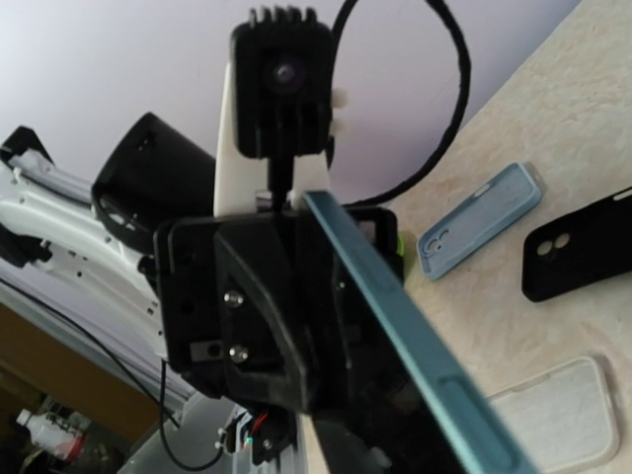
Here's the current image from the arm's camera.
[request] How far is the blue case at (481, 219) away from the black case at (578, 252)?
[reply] About 14.8 centimeters.
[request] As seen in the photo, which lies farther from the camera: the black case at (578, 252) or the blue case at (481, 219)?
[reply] The blue case.
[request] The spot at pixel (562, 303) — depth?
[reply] About 37.2 centimeters.
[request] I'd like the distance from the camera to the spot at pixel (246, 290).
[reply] About 16.4 centimeters.
